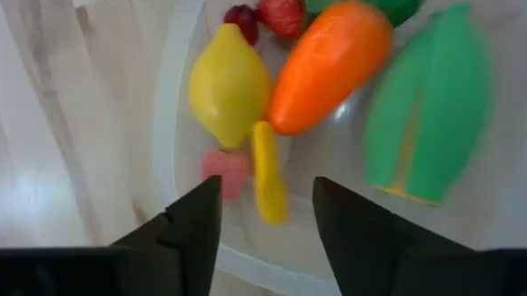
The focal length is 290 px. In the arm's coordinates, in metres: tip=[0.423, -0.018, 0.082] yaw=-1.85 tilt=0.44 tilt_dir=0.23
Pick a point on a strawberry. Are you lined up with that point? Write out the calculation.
Strawberry: at (284, 6)
Going straight down, the gripper lands at: (289, 168)
Offset right in the image: about 0.000 m
Offset up in the image: about 0.106 m
Image right, in the arm's axes = (cos(yaw), sin(yaw)) = (cos(-1.85), sin(-1.85)) = (-0.276, -0.961)
Image up, in the arm's axes = (-sin(yaw), cos(yaw)) = (0.961, -0.276)
Move = offset right * image right + offset up * image up = 0.000 * (-0.276, -0.961) + 0.106 * (0.961, -0.276) = (0.102, -0.029) m
Goal = tip + move = (0.423, -0.018) + (0.102, -0.029) = (0.525, -0.047) m
Length of the move = sqrt(0.102^2 + (-0.029)^2) = 0.106 m
Lined up (within 0.02 m)? 0.106 >= 0.02, so no
